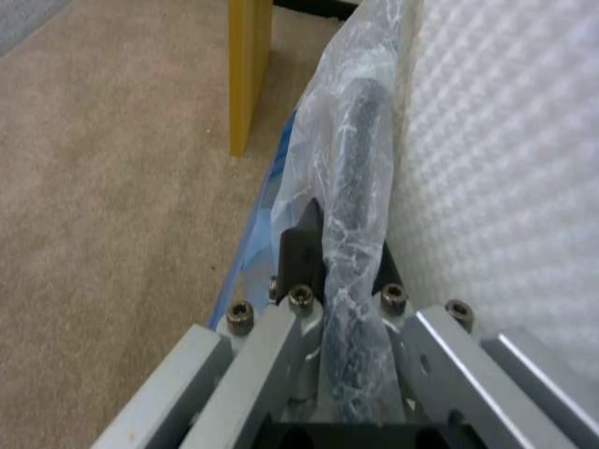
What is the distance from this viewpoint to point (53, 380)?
0.347 metres

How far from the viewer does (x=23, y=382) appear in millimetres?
343

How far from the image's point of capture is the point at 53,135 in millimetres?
556

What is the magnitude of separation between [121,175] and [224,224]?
198mm

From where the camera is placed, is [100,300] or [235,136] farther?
[235,136]

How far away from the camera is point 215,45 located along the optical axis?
2.670 ft

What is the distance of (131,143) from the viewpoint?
571 millimetres

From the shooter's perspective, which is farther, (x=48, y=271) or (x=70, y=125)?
(x=70, y=125)

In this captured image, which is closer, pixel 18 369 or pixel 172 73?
pixel 18 369

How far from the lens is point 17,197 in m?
0.474

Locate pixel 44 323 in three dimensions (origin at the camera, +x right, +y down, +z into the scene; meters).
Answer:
(-0.318, 0.091, 0.380)

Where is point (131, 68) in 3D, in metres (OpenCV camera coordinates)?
(-0.388, -0.275, 0.707)

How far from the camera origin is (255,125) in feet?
2.127

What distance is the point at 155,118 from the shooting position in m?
0.620

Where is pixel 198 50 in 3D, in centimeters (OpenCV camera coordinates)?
(-25.9, -33.9, 78.5)

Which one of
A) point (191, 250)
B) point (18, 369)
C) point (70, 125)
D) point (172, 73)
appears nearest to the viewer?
point (18, 369)

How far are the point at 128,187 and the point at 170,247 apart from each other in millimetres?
128

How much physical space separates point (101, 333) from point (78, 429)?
0.085 m

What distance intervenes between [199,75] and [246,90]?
0.258 meters

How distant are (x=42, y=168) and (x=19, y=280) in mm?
179

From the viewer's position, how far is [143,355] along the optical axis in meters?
0.375

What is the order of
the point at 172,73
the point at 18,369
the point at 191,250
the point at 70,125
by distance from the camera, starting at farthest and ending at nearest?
the point at 172,73
the point at 70,125
the point at 191,250
the point at 18,369

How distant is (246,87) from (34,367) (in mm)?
420
